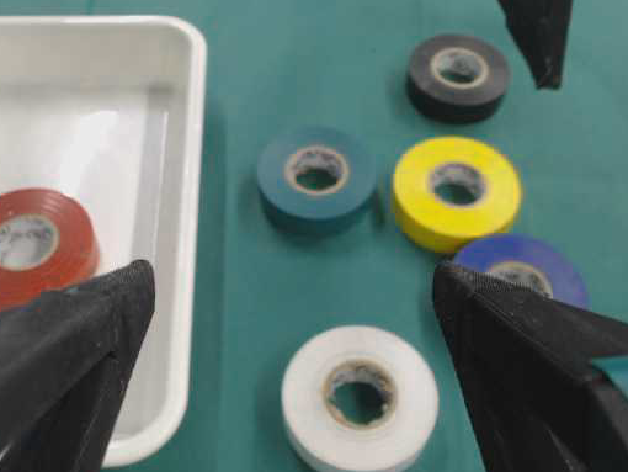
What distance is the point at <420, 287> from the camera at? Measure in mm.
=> About 446 mm.
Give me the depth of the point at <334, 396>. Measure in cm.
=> About 40.1 cm.
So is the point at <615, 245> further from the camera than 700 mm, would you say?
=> No.
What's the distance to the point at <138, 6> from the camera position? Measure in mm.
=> About 574 mm.
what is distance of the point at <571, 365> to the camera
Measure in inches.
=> About 4.1 in.
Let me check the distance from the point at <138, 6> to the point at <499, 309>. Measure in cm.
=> About 50.6 cm.
